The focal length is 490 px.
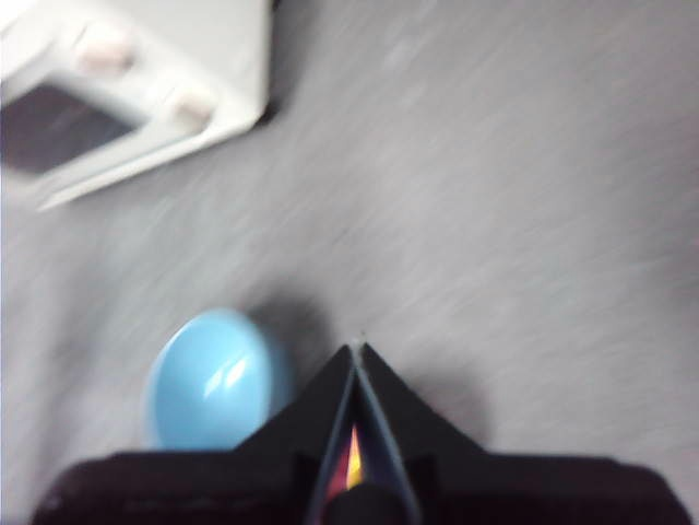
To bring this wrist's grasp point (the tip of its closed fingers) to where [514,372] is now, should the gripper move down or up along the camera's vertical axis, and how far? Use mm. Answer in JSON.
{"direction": "down", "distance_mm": 41}

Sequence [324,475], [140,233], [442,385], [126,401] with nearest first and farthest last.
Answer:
[324,475], [442,385], [126,401], [140,233]

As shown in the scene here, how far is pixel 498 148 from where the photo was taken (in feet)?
1.129

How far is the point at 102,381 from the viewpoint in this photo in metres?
0.522

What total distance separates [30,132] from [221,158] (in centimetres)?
17.3

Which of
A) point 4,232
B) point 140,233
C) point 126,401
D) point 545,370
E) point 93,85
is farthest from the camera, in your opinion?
point 4,232

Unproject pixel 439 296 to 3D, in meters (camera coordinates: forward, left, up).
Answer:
(0.338, -0.056, -0.025)

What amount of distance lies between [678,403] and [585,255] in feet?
0.299

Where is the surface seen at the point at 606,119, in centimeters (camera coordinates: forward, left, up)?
(30.9, -15.5, 8.8)

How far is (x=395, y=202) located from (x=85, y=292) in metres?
0.417

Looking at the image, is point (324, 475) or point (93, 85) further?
point (93, 85)

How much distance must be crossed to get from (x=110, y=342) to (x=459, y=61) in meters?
0.447

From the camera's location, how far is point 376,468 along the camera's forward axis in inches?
3.78

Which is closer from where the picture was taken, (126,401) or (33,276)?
(126,401)

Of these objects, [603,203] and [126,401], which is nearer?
[603,203]

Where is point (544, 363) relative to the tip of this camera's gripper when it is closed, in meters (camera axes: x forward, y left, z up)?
(0.156, -0.109, -0.034)

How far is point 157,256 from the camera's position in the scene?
1.732ft

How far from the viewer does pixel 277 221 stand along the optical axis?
444mm

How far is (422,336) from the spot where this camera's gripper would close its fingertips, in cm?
20.9

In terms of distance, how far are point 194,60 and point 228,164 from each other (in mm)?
137

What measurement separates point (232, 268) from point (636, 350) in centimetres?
33.4

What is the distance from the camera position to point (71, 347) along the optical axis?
1.874 ft

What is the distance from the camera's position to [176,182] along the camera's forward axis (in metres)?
0.546

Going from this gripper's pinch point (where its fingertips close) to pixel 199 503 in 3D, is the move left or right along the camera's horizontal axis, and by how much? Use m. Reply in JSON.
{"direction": "left", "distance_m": 0.017}

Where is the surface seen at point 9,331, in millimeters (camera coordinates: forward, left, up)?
(667, 472, -96)

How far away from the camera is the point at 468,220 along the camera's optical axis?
0.342 meters

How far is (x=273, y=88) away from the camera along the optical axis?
497 millimetres
